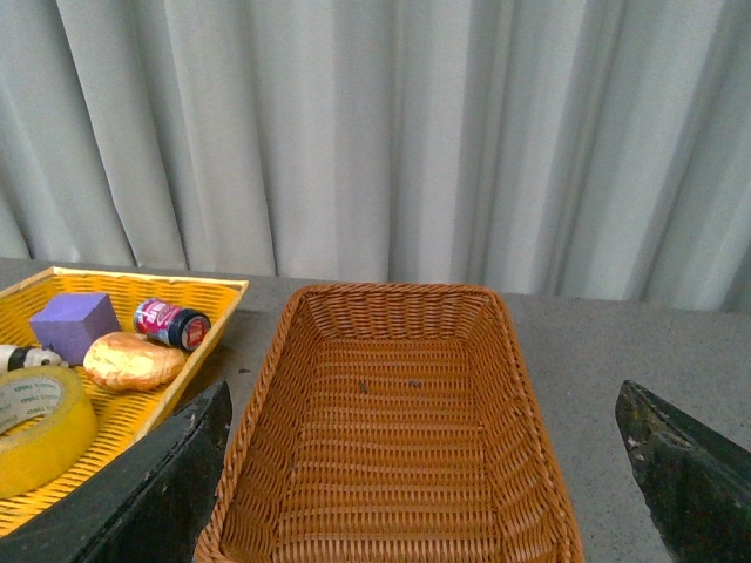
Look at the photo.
Looking at this frame, how far are the fingertips from the tape? Give it in centimetres. Digits only. 40.3
Are the gripper fingertips closer than 20 centimetres to the dark brown woven wicker basket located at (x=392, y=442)? No.
